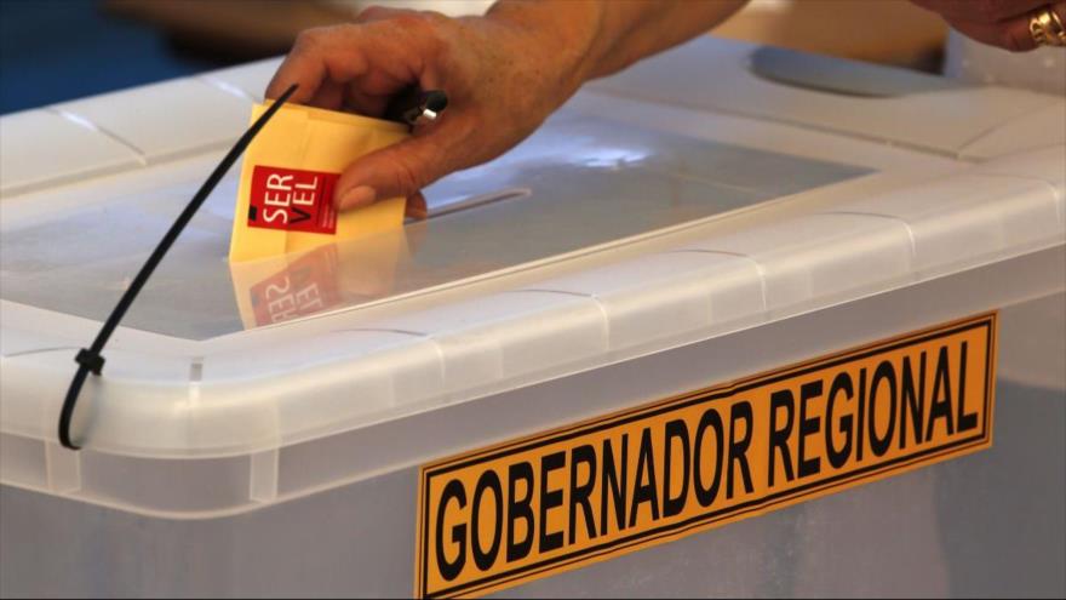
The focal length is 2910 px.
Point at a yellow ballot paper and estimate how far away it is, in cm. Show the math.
Pixel: (307, 182)
Endpoints: (229, 252), (377, 119)
Apparent size = √((377 - 229)² + (252 - 119)²) = 199 px
True size ≈ 10.0 cm
Depth = focal length · true size / apparent size = 2910 · 10.0 / 199 = 146.2 cm
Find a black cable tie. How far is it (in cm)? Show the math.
Pixel: (147, 269)
Endpoints: (59, 440), (288, 87)
Apparent size = √((288 - 59)² + (440 - 87)²) = 421 px
True size ≈ 18.1 cm
Depth = focal length · true size / apparent size = 2910 · 18.1 / 421 = 125.1 cm
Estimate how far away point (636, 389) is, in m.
1.339
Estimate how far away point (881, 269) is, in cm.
142.2
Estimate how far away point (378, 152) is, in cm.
149.9
